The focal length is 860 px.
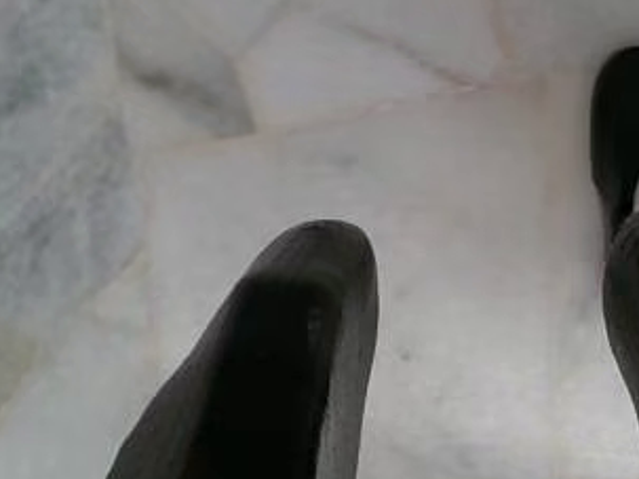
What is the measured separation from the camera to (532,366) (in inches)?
25.26

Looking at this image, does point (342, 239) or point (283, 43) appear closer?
point (342, 239)

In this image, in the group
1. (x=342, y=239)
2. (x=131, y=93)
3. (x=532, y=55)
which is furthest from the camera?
(x=131, y=93)

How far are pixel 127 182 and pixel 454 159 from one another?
25.4 centimetres

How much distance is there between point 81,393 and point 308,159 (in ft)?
0.886

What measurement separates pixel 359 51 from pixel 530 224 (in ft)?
0.587

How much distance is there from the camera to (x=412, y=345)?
65.8 centimetres

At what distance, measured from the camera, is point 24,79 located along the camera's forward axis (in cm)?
69.1

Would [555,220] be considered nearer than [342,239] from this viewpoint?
No

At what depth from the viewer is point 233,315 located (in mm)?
76

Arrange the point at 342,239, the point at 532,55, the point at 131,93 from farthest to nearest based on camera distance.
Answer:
the point at 131,93 > the point at 532,55 > the point at 342,239

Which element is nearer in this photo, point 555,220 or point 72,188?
point 555,220

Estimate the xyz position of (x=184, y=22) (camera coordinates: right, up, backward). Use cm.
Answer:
(-9.9, 16.3, -65.3)

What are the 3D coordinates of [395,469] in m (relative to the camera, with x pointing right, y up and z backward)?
(0.061, -0.179, -0.680)

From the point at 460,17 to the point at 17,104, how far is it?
349mm

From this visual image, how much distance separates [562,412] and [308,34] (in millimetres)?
341

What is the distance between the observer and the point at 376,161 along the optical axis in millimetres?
639

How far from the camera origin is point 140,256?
2.284ft

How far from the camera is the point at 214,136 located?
0.664 meters

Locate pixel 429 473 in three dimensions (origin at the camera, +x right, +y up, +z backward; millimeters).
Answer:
(87, -182, -674)

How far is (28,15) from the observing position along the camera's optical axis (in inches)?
26.76

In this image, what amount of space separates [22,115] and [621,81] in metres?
0.455

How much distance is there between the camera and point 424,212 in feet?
2.093
